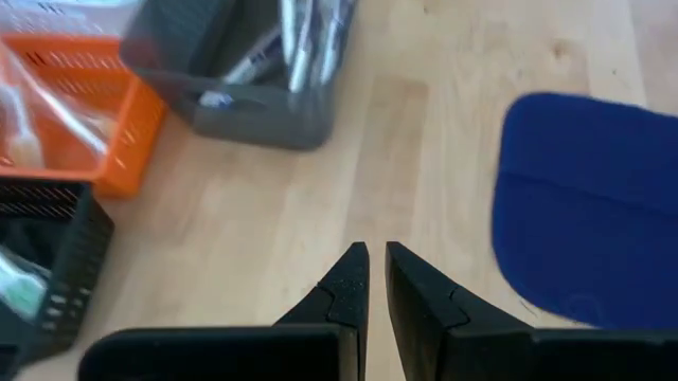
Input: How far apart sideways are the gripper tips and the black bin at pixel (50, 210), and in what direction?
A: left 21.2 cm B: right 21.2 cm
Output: A: left 21.2 cm
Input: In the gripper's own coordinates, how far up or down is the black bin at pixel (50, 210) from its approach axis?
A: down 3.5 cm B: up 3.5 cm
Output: A: down 3.5 cm
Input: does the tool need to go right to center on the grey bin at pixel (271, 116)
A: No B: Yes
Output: A: No
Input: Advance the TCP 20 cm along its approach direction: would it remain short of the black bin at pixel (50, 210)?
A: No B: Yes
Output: A: No
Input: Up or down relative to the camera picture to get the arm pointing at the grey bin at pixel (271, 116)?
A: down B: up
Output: B: up
